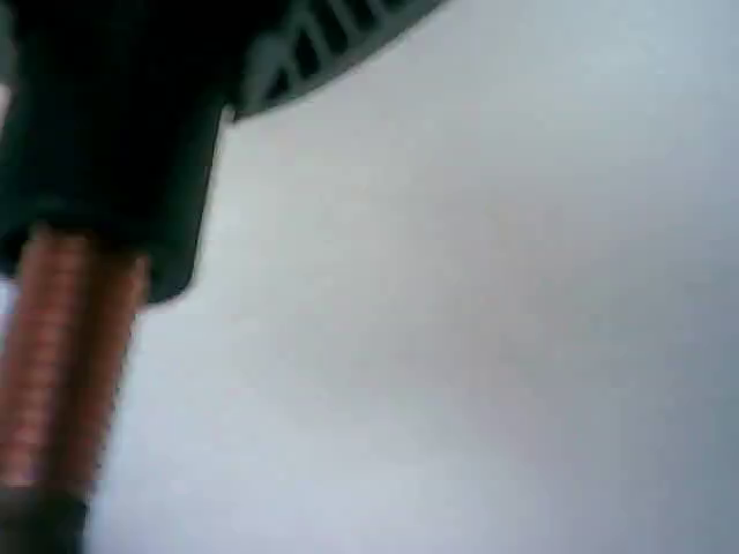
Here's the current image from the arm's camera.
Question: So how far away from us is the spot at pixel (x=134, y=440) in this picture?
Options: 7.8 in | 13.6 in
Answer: 7.8 in

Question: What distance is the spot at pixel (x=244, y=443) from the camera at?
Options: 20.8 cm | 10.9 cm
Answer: 20.8 cm

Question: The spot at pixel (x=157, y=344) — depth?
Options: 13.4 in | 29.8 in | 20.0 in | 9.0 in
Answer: 9.0 in

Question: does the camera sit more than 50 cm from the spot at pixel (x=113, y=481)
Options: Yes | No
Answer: No

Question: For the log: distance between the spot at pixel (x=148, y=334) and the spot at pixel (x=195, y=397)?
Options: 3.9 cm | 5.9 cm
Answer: 3.9 cm

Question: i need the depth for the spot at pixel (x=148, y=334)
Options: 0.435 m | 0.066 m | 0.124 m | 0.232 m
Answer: 0.232 m

